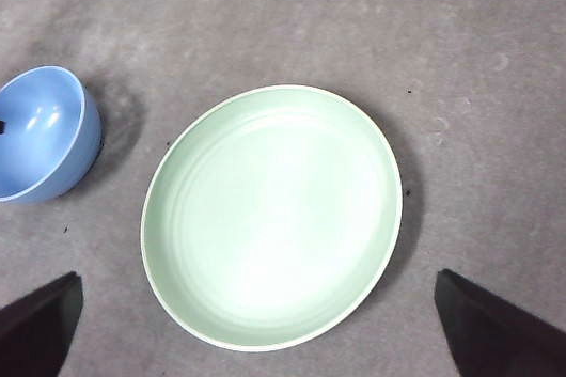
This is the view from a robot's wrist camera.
Relative to the end effector, the bowl @ [25, 134] falls on the left.
The gap between the jaw tips and the plate @ [272, 216] is about 24 cm.
The bowl @ [25, 134] is at a depth of 49 cm.
